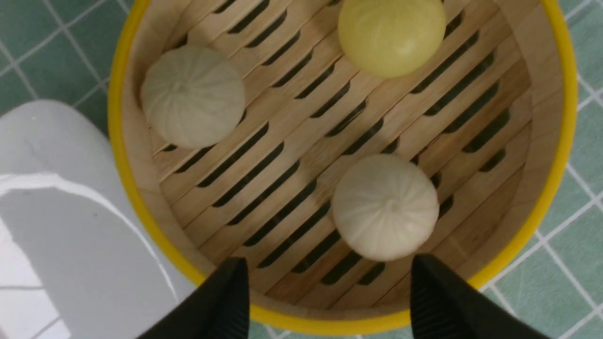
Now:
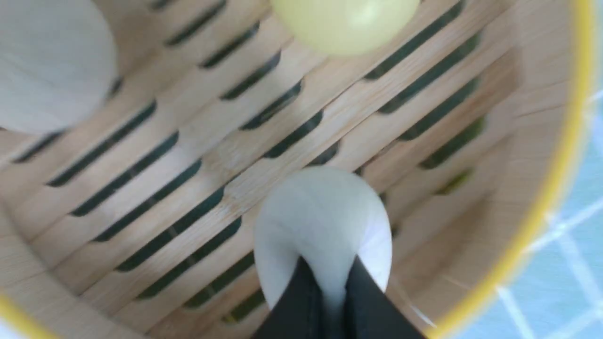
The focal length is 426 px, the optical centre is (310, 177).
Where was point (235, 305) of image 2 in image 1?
[331, 268]
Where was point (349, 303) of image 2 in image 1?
on the gripper
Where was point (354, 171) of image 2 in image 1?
[411, 159]
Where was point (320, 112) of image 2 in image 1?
[381, 119]
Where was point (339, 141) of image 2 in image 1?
[397, 138]
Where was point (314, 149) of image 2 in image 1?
[379, 145]
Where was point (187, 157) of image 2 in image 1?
[290, 159]
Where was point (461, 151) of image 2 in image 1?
[493, 138]
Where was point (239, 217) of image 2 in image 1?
[329, 200]
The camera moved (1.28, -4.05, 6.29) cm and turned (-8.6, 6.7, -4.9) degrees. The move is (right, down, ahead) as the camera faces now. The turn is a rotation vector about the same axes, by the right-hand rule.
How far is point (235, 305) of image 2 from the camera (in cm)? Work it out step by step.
In image 1: (331, 268)
Lens distortion: small
Without the rotation = (331, 268) rotated by (8.6, -6.7, 4.9) degrees = (276, 202)
Disparity in y = 202 − 305 = -103 px
Pixels from centre = 202 − 177 = 25 px
Depth = (focal length × move down − pixels from centre × move ahead) ÷ disparity = (426 × (-4.05) − 25 × 6.29) ÷ (-103) = (-1725.3 − 157.25) ÷ (-103) = -1882.55 ÷ (-103) = 18.3 cm
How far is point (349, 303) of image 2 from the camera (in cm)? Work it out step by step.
In image 1: it moves with the camera, so can't triangulate
Depth ≈ 9.0 cm
